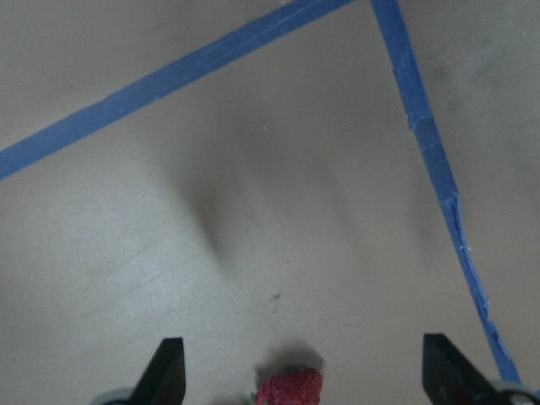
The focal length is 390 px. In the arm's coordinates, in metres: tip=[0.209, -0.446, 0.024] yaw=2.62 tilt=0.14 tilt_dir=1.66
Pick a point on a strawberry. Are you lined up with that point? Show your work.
Strawberry: at (297, 388)
Where the gripper would land: (291, 308)
Offset right in the image ≈ 0.000 m
Offset up in the image ≈ -0.034 m
Image right, in the arm's axes = (cos(yaw), sin(yaw)) = (cos(2.62), sin(2.62)) = (-0.867, 0.498)
Image up, in the arm's axes = (-sin(yaw), cos(yaw)) = (-0.498, -0.867)
Move = offset right * image right + offset up * image up = 0.000 * (-0.867, 0.498) + (-0.034) * (-0.498, -0.867) = (0.017, 0.029) m
Target = tip + move = (0.209, -0.446) + (0.017, 0.029) = (0.226, -0.417) m
Length of the move = sqrt(0.017^2 + 0.029^2) = 0.034 m
Lined up (within 0.02 m)? 0.034 >= 0.02, so no
